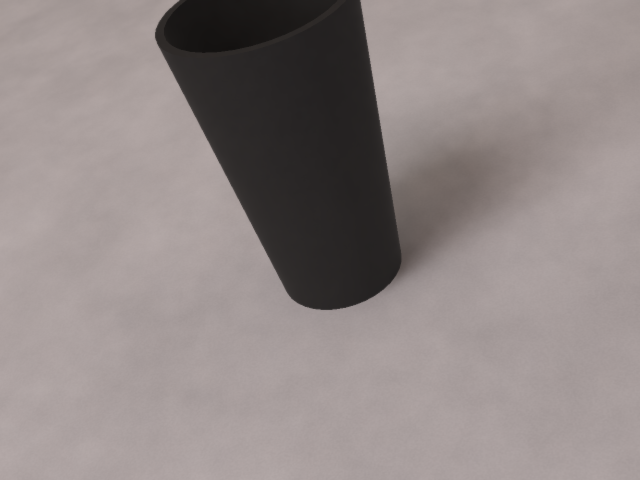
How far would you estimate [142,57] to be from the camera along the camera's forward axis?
57.6 cm

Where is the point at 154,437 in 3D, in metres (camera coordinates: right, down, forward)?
(-0.056, 0.067, 0.328)

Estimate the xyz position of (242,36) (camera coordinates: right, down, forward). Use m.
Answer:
(-0.027, -0.071, 0.341)

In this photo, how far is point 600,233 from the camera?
0.35 metres

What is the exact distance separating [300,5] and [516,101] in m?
0.14

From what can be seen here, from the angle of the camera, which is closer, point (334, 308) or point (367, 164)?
point (367, 164)

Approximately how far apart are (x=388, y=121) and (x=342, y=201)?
0.434 ft

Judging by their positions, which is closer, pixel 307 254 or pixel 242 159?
pixel 242 159

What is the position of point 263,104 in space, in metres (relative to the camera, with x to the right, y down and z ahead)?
(-0.017, -0.041, 0.293)

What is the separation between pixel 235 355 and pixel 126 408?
0.139ft

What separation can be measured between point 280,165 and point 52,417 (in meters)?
0.13

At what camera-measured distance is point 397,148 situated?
42.6cm

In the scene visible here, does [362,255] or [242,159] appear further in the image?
[362,255]

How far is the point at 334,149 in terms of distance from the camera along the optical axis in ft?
1.01

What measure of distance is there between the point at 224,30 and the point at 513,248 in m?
0.13

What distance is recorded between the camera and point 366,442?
302 millimetres

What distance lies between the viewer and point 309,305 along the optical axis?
1.173ft

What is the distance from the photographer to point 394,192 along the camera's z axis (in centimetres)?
40.1

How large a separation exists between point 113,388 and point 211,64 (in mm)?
132

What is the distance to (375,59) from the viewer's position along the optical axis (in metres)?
0.50

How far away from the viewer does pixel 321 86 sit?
0.965ft
